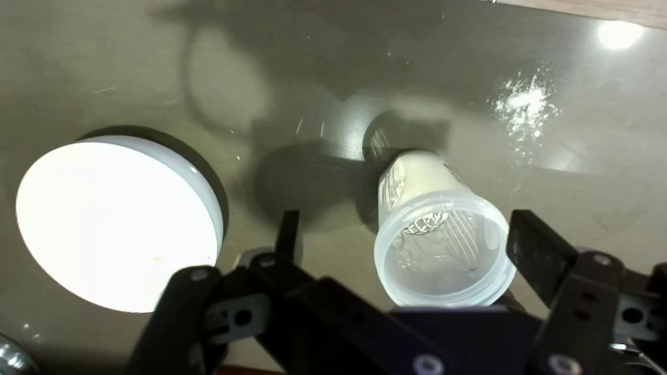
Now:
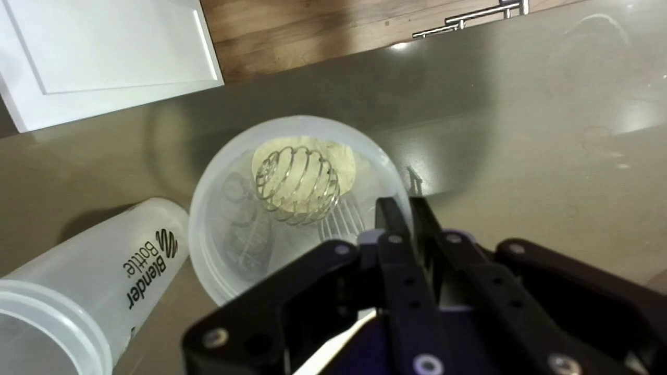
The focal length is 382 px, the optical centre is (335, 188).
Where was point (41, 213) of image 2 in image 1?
out of view
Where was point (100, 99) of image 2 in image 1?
out of view
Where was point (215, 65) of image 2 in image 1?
out of view
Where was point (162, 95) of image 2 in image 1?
out of view
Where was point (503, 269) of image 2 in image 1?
on the gripper
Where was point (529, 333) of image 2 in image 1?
on the gripper
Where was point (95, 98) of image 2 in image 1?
out of view
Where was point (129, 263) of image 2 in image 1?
out of view
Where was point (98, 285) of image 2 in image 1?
out of view
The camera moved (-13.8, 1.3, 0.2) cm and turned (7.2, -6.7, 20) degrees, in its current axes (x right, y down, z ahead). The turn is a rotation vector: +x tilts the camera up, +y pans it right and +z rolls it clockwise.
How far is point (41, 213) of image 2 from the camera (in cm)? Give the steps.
In image 1: out of view, so can't triangulate
Estimated depth ≈ 36.9 cm
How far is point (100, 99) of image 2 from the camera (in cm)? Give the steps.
In image 1: out of view, so can't triangulate
Estimated depth ≈ 54.9 cm
